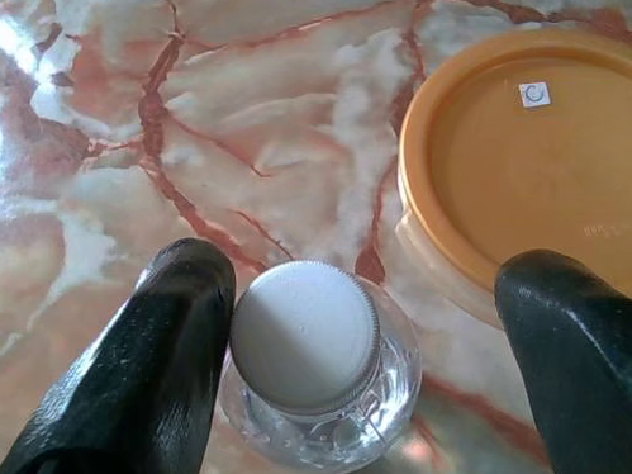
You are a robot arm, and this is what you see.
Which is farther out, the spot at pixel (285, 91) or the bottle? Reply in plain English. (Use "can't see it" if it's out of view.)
My answer is the spot at pixel (285, 91).
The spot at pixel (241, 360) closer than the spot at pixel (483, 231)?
Yes
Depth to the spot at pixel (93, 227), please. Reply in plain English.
Roughly 26 cm.
